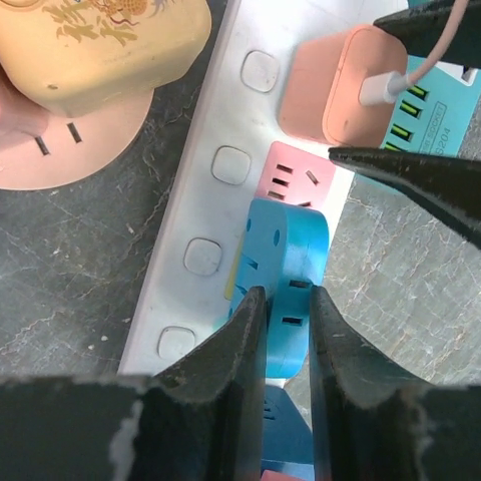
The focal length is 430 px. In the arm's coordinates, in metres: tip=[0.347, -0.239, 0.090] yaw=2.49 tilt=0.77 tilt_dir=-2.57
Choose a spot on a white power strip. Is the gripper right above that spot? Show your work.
White power strip: at (183, 305)
Going straight down, the gripper lands at: (286, 296)
Gap right in the image ≈ -0.031 m
Gap up in the image ≈ -0.017 m
Image right, in the arm's axes = (cos(yaw), sin(yaw)) = (cos(2.49), sin(2.49)) = (-0.795, 0.606)
Image up, in the arm's axes = (-sin(yaw), cos(yaw)) = (-0.606, -0.795)
Move = gap right × image right + gap up × image up = -0.031 × (-0.795, 0.606) + (-0.017) × (-0.606, -0.795) = (0.035, -0.005) m
Target = tip + move = (0.347, -0.239) + (0.035, -0.005) = (0.382, -0.244) m
Distance to move = √(0.035² + (-0.005)²) = 0.035 m
Lined up (within 0.02 m)? 0.035 ≥ 0.02, so no
